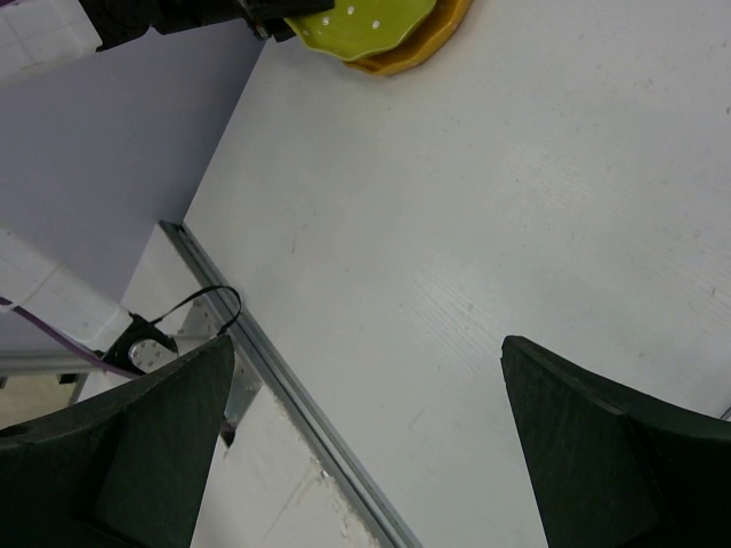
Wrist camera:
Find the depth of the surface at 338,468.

Seen from the camera, the surface at 338,468 lies at a depth of 49 cm.

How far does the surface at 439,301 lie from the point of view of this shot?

The surface at 439,301 lies at roughly 44 cm from the camera.

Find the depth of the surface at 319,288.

The surface at 319,288 sits 54 cm from the camera.

